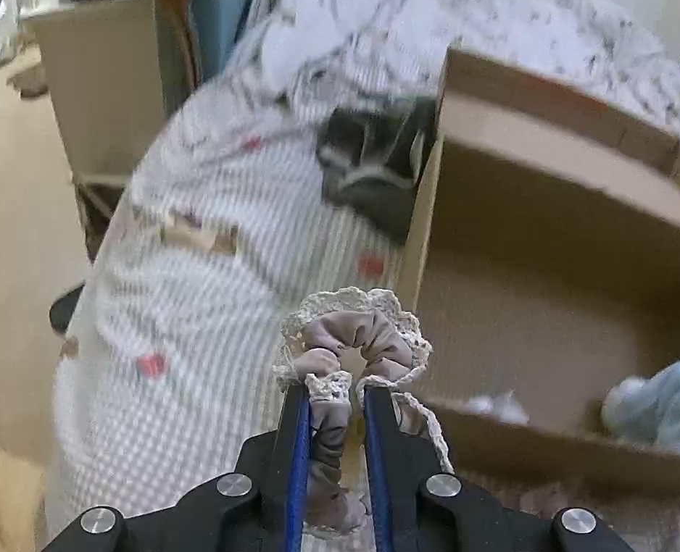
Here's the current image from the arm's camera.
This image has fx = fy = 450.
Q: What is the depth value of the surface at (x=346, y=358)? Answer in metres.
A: 0.127m
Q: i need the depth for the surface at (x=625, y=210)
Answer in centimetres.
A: 28.1cm
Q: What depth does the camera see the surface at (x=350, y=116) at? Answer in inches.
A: 18.1in
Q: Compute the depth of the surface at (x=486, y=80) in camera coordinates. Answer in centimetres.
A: 41.0cm
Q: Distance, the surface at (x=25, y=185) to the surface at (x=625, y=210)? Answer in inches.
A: 60.1in
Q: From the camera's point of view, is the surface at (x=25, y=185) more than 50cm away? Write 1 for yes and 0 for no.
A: 1
